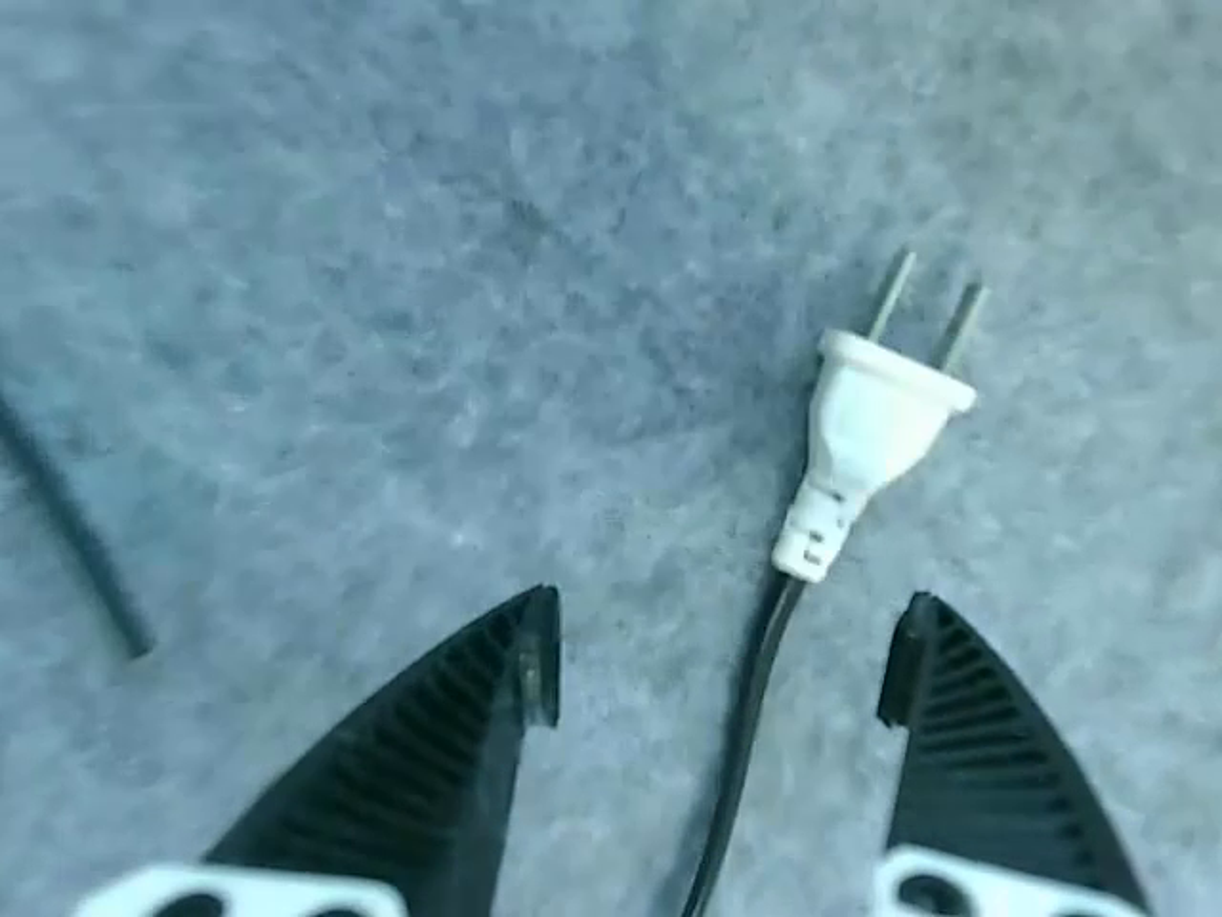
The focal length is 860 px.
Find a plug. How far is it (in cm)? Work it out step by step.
Position in the image: (881, 405)
Endpoints: (820, 375), (919, 460)
Span in the image = √((919 - 820)² + (460 - 375)²) = 130 px
Real span ≈ 2.0 cm
Depth = focal length × real span / span in the image = 860 × 2.0 / 130 = 13.2 cm
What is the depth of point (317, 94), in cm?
13.7
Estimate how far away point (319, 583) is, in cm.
14.3
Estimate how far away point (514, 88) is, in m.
0.138
